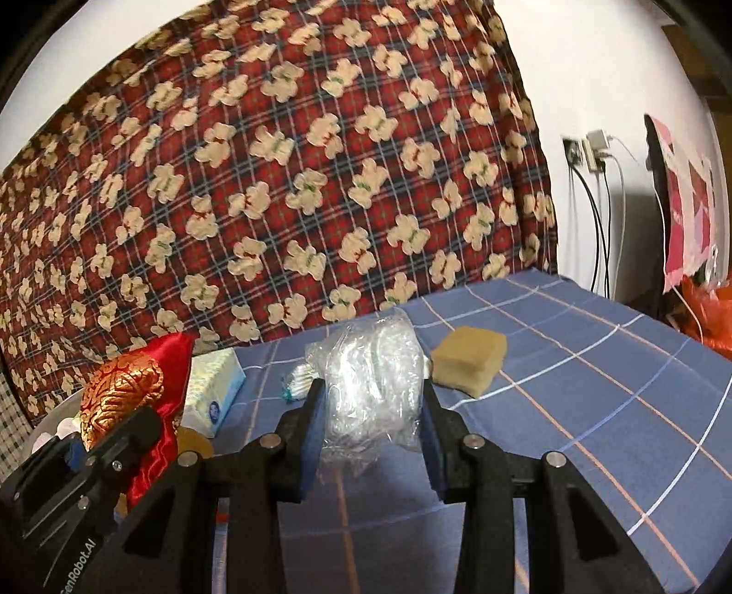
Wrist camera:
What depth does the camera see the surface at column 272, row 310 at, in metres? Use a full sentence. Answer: Seen from the camera, the surface at column 272, row 310 lies at a depth of 0.488 m.
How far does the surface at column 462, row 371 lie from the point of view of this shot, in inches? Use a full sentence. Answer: From the viewpoint of this photo, the surface at column 462, row 371 is 9.4 in away.
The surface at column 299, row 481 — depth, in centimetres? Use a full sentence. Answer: The surface at column 299, row 481 is at a depth of 6.2 cm.
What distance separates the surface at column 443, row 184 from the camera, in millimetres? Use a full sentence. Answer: Relative to the camera, the surface at column 443, row 184 sits at a depth of 466 mm.
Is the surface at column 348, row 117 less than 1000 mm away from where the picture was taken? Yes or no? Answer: yes
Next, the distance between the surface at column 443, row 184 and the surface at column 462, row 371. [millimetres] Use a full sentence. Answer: The 3D distance between the surface at column 443, row 184 and the surface at column 462, row 371 comes to 356 mm.
